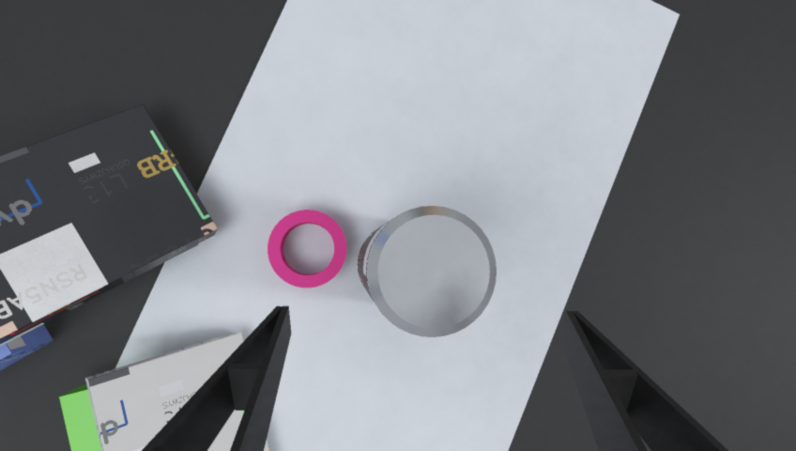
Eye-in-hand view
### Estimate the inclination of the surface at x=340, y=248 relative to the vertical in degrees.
90

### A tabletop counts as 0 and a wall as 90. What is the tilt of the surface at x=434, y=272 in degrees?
0

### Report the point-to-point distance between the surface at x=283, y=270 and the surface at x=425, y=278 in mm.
133

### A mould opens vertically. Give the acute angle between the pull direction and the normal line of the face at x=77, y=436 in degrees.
0

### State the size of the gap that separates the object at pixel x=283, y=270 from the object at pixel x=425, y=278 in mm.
8

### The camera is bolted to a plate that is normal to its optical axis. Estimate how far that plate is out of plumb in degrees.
83

